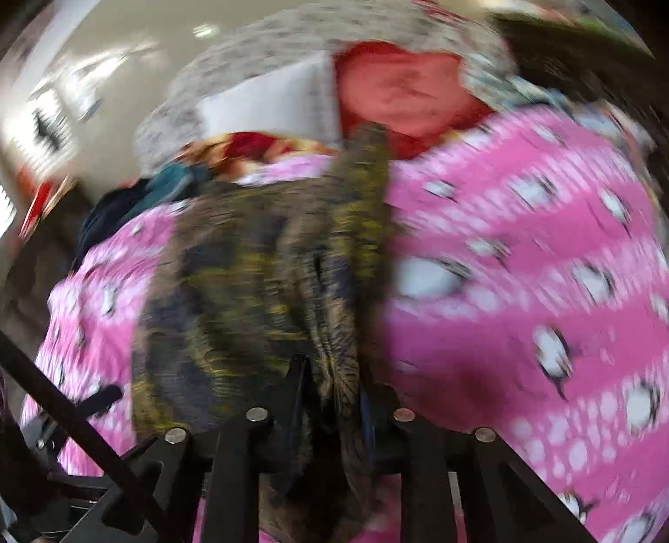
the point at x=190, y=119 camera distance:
70.1 cm
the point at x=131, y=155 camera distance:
107.5 cm
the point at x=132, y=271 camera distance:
27.9 cm
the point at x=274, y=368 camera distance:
12.7 cm
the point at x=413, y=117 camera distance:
50.5 cm
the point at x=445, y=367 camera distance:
14.7 cm
